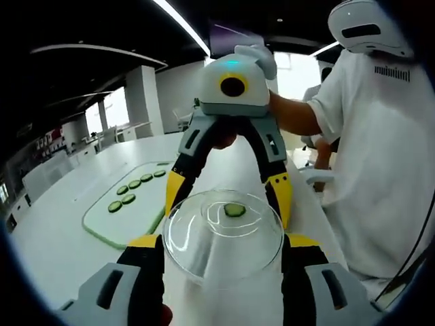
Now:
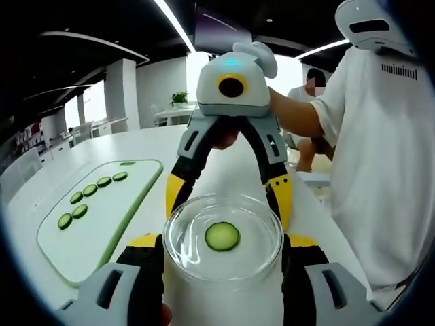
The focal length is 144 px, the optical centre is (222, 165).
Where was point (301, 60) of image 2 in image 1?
[316, 57]
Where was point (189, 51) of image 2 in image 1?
[206, 55]
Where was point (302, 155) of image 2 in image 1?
[320, 154]
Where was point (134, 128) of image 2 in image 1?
[159, 133]
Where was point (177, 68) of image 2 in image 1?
[196, 72]
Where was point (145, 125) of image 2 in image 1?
[169, 130]
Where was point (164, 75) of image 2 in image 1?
[183, 80]
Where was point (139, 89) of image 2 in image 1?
[160, 94]
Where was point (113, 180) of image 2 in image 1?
[153, 176]
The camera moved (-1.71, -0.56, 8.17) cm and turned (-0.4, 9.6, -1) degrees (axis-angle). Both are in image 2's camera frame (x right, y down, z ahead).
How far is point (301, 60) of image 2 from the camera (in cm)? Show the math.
Match in image 1: (316, 57)
Lens distortion: too large to triangulate
Depth by eye ≈ 344.7 cm
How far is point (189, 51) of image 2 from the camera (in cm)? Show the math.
Match in image 1: (206, 55)
Lens distortion: too large to triangulate
Depth by eye ≈ 350.8 cm
